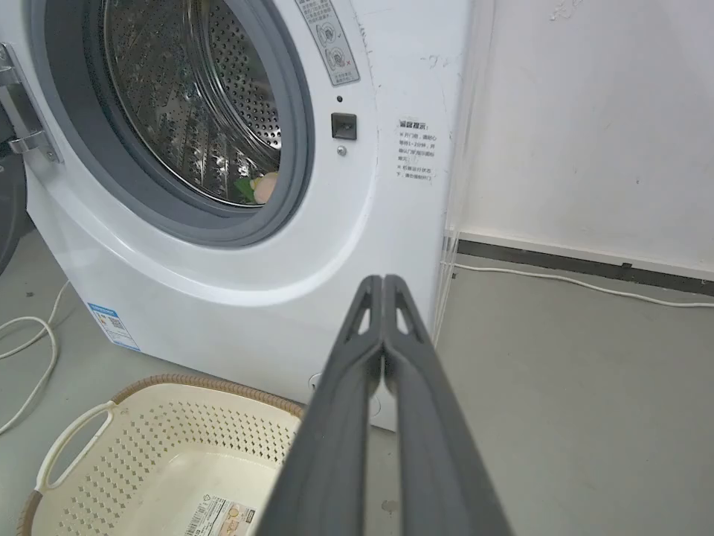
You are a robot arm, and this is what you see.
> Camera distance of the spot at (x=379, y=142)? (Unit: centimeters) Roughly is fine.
30 centimeters
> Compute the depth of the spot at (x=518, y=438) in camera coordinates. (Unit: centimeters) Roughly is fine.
58 centimeters
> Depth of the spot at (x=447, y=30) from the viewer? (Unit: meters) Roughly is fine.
0.23 meters
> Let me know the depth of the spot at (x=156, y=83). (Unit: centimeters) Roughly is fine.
54 centimeters
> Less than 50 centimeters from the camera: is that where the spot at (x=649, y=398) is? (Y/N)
N
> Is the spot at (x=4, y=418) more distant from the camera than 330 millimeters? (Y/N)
Y
